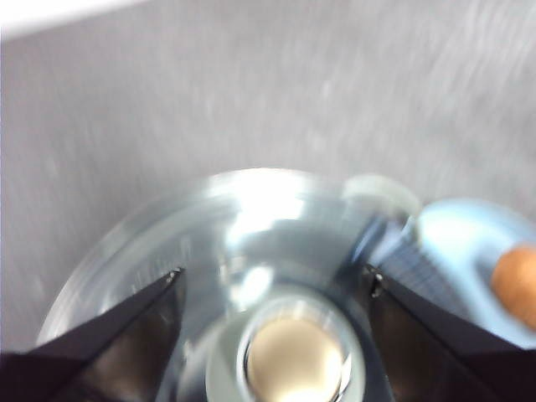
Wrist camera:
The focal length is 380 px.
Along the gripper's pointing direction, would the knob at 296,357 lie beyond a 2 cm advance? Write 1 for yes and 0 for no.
0
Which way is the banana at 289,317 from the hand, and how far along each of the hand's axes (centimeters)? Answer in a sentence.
No banana in view, so I can't say.
